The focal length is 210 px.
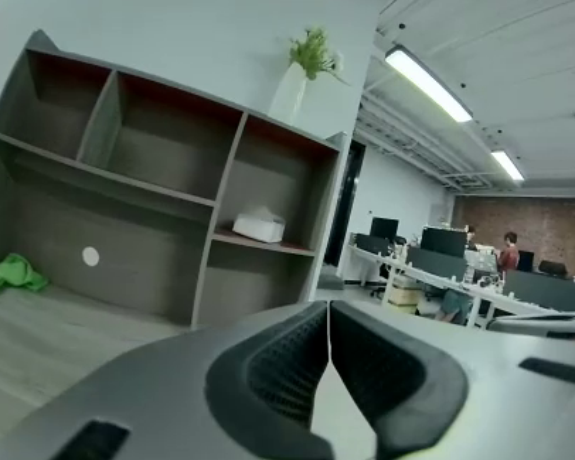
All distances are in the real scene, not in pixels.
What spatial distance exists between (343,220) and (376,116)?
1835 millimetres

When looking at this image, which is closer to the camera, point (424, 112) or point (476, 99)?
point (476, 99)

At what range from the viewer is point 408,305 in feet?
8.249

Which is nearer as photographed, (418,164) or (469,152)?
(469,152)

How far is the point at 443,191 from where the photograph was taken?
12.931 feet

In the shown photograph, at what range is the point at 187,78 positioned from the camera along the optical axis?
1.562 feet

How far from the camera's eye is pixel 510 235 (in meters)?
2.369

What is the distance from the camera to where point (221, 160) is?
0.544m

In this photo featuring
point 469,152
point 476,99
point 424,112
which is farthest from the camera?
point 469,152

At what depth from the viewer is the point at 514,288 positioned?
119.4cm

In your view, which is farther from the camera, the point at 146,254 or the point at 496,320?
the point at 146,254

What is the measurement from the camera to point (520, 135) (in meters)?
1.688

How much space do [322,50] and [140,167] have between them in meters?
0.567

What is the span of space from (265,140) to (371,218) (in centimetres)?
333.0

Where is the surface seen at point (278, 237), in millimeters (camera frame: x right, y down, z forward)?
(-23, 18, 538)

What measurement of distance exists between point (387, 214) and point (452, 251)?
5.969 ft

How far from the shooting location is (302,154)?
0.605m

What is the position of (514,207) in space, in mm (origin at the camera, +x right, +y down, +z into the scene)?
(4479, -306, 2818)

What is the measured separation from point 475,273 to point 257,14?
259.5 centimetres

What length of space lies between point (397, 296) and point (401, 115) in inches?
98.08

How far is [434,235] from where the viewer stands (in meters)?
2.127

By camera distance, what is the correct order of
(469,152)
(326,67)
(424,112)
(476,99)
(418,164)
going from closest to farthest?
1. (326,67)
2. (476,99)
3. (424,112)
4. (469,152)
5. (418,164)

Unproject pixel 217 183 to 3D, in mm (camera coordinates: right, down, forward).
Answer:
(-186, -119, 551)
